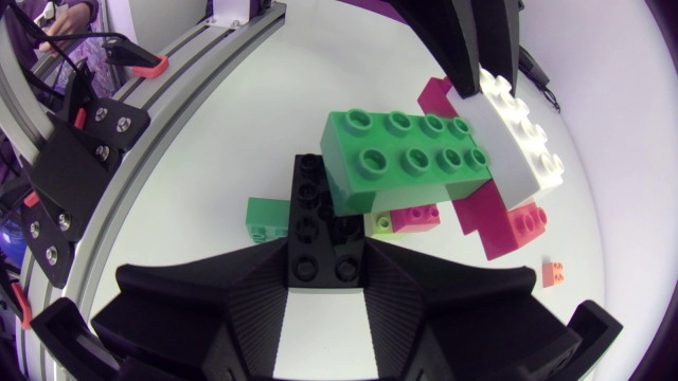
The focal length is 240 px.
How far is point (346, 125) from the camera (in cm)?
7.5
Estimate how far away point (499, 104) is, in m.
0.08
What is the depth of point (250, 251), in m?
0.07
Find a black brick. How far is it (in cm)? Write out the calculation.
Position in the image: (316, 196)
Endpoints: (290, 220), (362, 222)
Apparent size = √((362 − 290)² + (222 − 220)²) = 72 px
True size ≈ 2.9 cm
Depth = focal length × true size ÷ apparent size = 240 × 2.9 ÷ 72 = 9.7 cm
